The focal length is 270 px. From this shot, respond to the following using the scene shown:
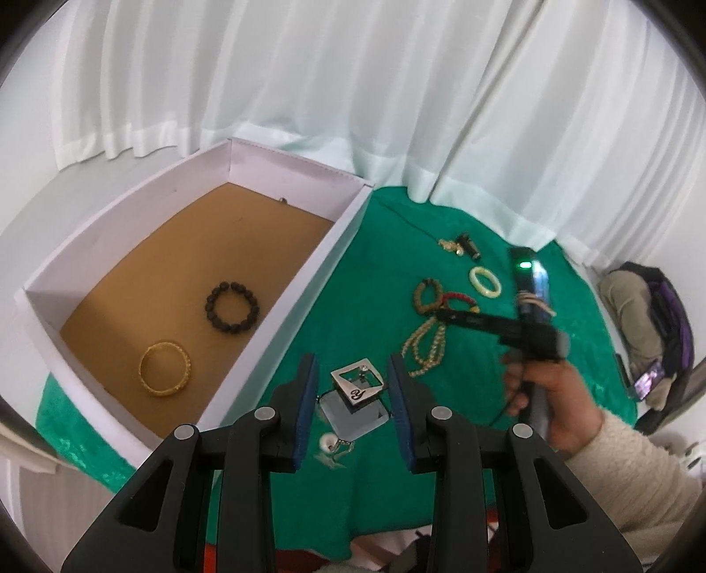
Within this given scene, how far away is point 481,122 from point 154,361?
0.754 m

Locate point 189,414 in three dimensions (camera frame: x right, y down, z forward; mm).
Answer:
(-159, 122, 219)

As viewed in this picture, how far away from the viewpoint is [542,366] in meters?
0.209

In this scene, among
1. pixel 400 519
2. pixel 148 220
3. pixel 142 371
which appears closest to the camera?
pixel 400 519

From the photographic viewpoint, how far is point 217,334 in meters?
0.286

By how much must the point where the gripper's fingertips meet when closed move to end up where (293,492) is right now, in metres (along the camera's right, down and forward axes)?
(-0.052, 0.152, 0.071)

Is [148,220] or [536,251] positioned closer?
[148,220]

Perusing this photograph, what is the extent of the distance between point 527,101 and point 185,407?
870 millimetres

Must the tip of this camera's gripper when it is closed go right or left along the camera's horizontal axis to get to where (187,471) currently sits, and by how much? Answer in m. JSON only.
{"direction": "left", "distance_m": 0.041}

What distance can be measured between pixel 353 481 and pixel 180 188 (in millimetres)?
471

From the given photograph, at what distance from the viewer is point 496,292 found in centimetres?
48.2

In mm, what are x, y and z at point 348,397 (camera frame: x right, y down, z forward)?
(0, 46, 113)

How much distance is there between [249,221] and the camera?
428 millimetres

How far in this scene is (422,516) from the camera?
0.676ft

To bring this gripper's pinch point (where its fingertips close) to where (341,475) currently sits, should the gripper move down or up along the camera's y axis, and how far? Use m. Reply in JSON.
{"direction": "down", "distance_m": 0.141}

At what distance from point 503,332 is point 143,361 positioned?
0.379m

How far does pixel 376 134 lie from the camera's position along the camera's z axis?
1.788 ft

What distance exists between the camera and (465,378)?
342 mm

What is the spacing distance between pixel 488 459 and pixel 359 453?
0.686ft

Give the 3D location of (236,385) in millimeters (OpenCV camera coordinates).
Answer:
(-79, 65, 172)

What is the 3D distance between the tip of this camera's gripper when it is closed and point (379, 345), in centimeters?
22.0

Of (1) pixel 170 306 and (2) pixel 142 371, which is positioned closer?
(2) pixel 142 371

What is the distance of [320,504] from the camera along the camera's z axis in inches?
7.74

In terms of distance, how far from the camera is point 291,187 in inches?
18.23

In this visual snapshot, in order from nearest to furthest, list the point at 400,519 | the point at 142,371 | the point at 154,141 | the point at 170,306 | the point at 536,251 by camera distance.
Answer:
1. the point at 400,519
2. the point at 142,371
3. the point at 170,306
4. the point at 154,141
5. the point at 536,251

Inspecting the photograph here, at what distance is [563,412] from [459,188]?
60.9 cm

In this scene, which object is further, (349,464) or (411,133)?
(411,133)
